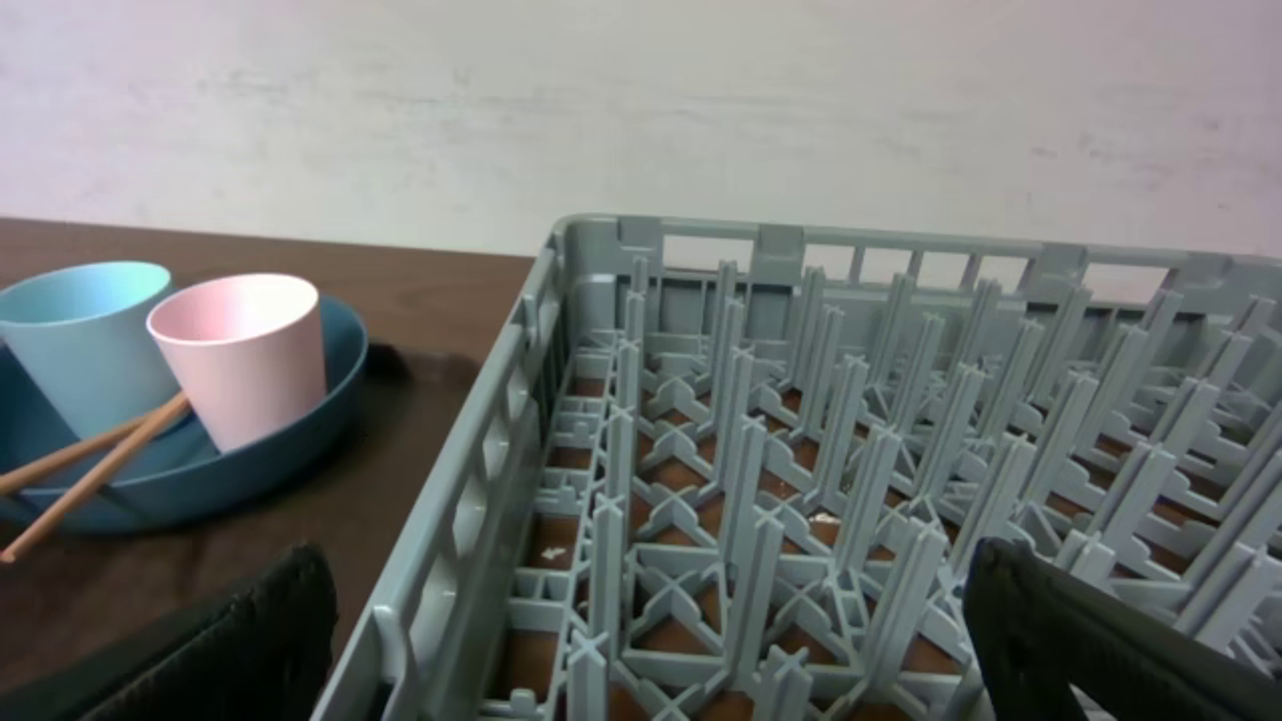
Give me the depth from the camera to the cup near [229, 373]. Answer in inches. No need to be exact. about 12 in
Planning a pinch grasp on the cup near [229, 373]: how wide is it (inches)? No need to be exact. about 3 in
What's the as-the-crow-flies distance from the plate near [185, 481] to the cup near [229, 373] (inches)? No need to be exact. about 2 in
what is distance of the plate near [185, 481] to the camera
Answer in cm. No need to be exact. about 28 cm
